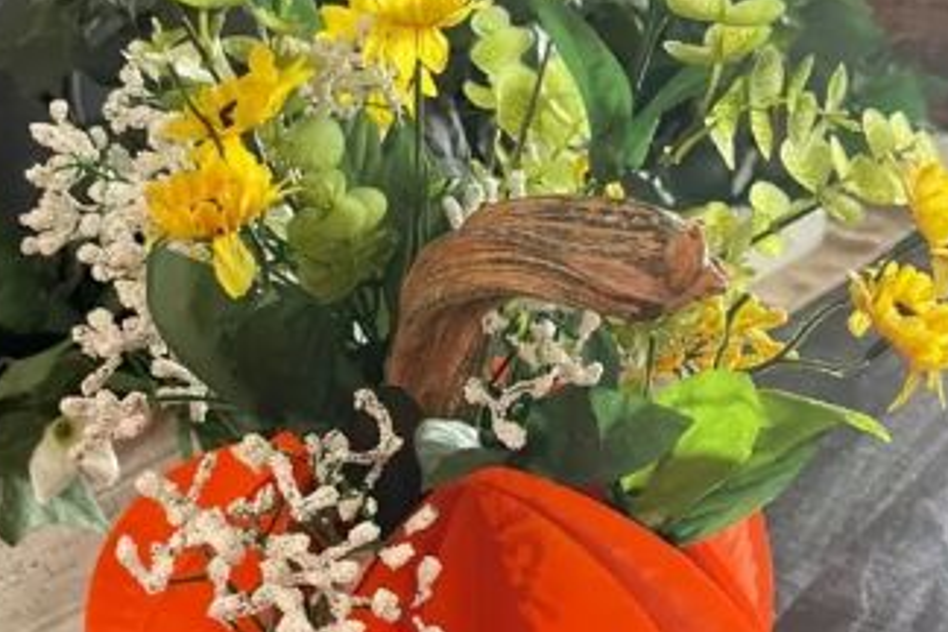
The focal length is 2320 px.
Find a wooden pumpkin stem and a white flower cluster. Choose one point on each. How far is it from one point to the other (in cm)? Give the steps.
Wooden pumpkin stem: at (542, 273), depth ~ 66.2 cm
White flower cluster: at (109, 253), depth ~ 72.5 cm
Difference across the image ~ 13.4 cm
Depth difference = 72.5 - 66.2 = 6.3 cm
Distance = sqrt(difference across the image**2 + depth difference**2) = sqrt(13.4**2 + 6.3**2) = 14.8 cm
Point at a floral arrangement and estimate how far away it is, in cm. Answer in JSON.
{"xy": [472, 460], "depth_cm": 69.4}
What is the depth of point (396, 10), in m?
0.707
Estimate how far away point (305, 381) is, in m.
0.718
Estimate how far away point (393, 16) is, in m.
0.709
